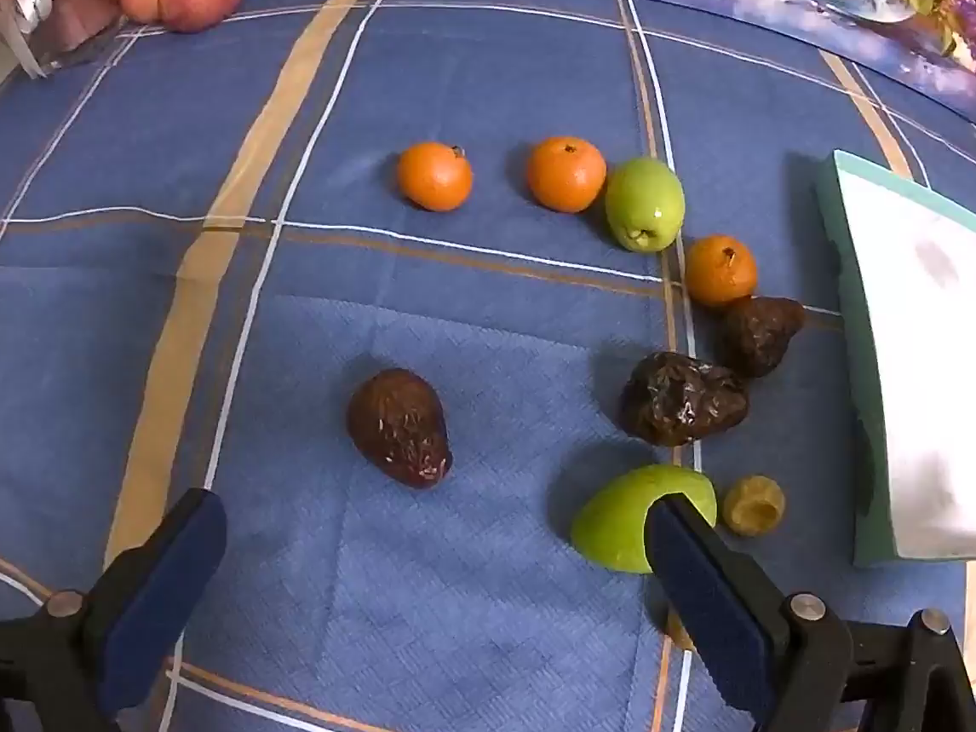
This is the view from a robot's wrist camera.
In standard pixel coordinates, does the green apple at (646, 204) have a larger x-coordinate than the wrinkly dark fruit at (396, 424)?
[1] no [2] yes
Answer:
[2]
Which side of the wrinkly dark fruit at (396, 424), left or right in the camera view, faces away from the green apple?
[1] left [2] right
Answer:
[1]
